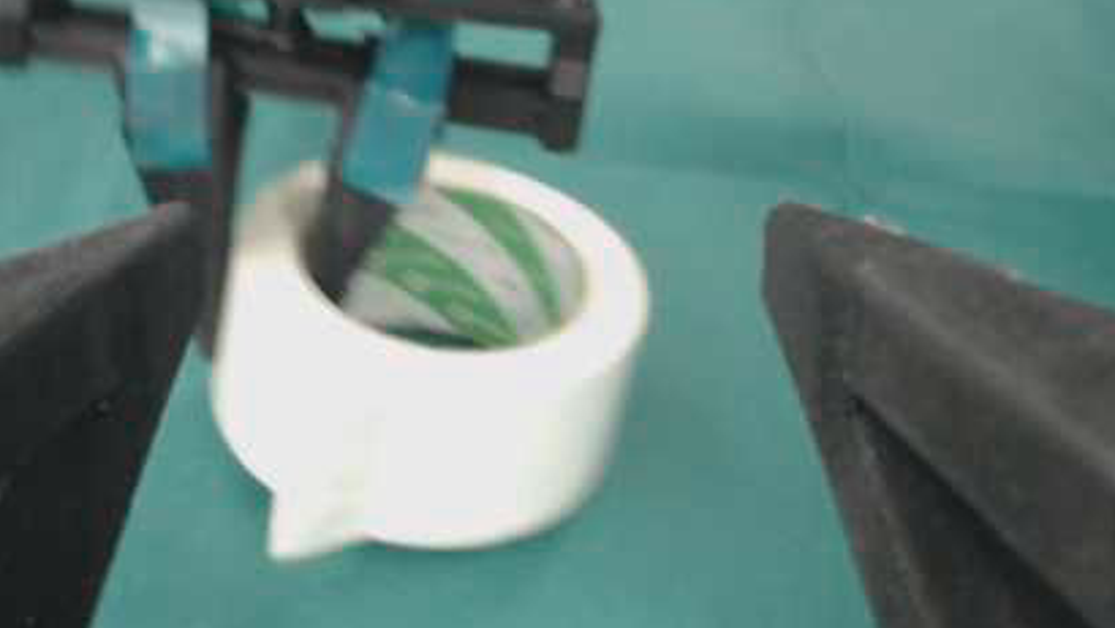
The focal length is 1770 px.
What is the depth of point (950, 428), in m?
0.112
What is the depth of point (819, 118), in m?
0.641
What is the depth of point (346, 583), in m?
0.428
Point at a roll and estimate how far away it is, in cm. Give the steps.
Location: (458, 439)
Edge pixels: (217, 367), (643, 339)
Size in pixels = √((643 - 217)² + (367 - 339)²) = 427 px
Real size ≈ 10.3 cm
Depth = focal length · real size / size in pixels = 1770 · 10.3 / 427 = 42.7 cm
